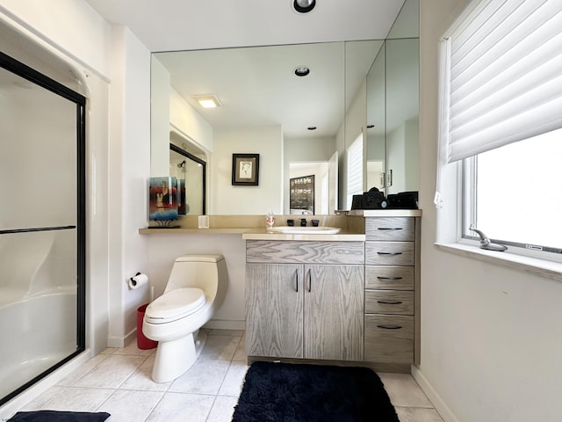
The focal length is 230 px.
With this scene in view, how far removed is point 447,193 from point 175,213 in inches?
80.7

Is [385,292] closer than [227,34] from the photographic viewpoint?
Yes

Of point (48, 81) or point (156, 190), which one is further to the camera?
point (156, 190)

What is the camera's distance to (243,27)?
6.04 feet

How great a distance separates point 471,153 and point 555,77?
368mm

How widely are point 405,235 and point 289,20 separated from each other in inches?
69.9

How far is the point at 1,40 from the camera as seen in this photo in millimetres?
1305

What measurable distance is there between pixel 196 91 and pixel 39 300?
2056mm

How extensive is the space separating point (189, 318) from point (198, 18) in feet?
7.12

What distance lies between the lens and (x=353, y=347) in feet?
4.93

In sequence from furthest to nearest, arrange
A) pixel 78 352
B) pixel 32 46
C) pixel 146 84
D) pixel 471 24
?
pixel 146 84
pixel 78 352
pixel 32 46
pixel 471 24

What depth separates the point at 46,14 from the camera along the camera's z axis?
4.55ft

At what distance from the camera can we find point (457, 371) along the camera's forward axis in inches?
43.5

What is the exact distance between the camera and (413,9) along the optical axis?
5.15 ft

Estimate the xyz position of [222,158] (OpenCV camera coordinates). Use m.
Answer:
(-0.55, -0.49, 2.18)

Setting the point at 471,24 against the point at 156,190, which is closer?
the point at 471,24

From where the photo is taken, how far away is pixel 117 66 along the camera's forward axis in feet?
6.04

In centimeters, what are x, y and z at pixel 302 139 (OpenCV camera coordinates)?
(20, -66, 213)

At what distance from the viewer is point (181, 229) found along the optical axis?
79.1 inches

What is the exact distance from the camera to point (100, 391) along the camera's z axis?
1368mm

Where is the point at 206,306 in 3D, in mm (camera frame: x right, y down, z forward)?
(-539, 692, 1680)

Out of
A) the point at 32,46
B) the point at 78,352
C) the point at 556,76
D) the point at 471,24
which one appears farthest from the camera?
the point at 78,352

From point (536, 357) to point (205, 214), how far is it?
2.15 m
